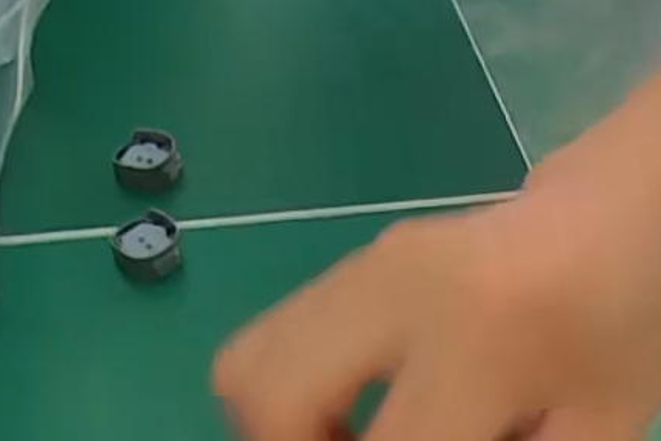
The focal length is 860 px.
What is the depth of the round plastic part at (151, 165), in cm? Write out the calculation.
Edges: (112, 162), (181, 161)
True size ≈ 3.0 cm
Apparent size = sqrt((181 - 112)^2 + (162 - 161)^2) = 69 px
Depth = focal length * true size / apparent size = 860 * 3.0 / 69 = 37.4 cm
